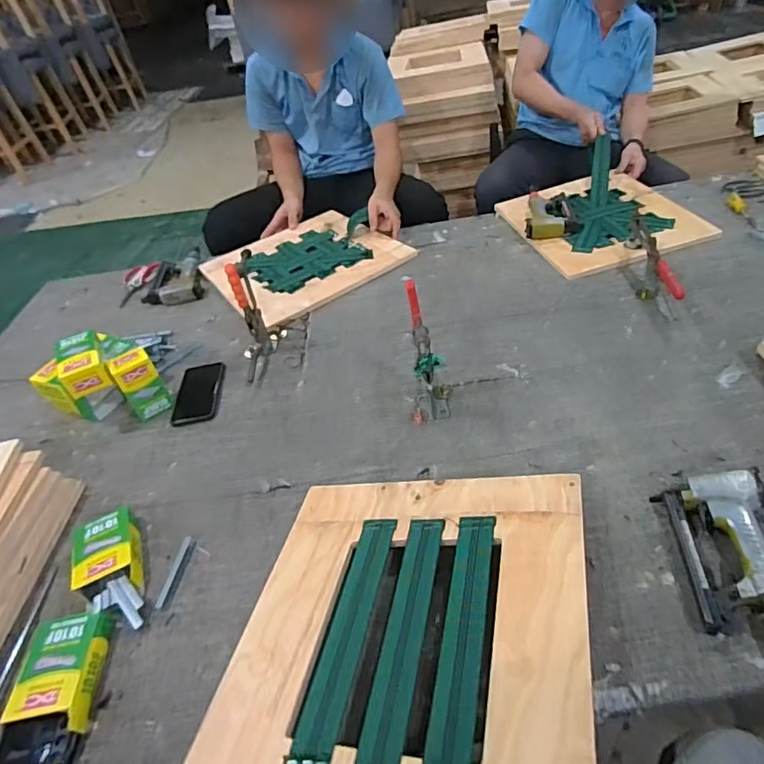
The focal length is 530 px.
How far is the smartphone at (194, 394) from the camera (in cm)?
103.2
